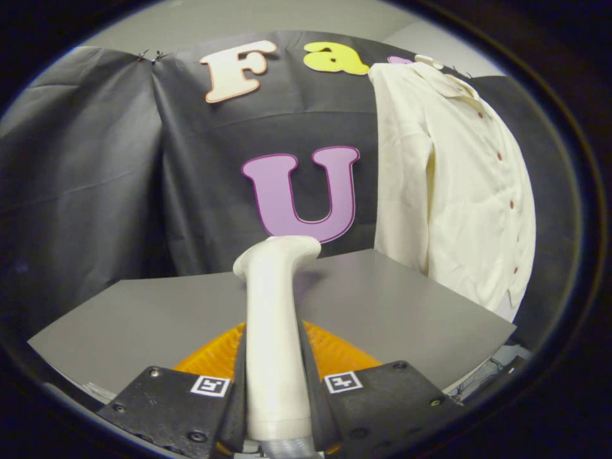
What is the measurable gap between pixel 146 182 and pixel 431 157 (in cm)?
55.8

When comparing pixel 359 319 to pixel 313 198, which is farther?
pixel 313 198

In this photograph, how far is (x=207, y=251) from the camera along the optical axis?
535mm

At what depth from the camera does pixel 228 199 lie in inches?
21.86

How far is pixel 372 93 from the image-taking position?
1.653ft

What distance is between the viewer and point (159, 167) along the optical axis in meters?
0.422

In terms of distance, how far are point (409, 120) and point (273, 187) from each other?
41.1 centimetres

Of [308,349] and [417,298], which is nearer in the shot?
[308,349]

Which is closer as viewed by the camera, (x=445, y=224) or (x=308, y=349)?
(x=308, y=349)

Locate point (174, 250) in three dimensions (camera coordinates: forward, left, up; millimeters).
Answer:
(471, 344, -63)

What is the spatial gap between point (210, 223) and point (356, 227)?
410mm

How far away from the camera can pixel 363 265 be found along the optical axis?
0.956ft

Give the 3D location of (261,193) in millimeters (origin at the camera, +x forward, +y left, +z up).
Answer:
(558, 122, 115)

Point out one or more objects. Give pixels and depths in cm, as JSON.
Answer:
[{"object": "grey tabletop", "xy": [394, 306], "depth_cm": 17.4}]

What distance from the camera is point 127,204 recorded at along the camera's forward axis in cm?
33.0

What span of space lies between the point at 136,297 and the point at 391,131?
455 mm

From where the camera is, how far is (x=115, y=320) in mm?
146

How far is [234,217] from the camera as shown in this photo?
1.873ft
